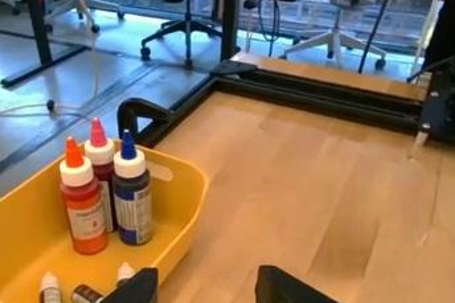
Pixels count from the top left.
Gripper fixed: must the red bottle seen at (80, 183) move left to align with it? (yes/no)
No.
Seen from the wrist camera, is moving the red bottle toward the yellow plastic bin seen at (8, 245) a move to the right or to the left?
Left.
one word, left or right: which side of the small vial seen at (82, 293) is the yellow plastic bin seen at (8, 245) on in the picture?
Left.
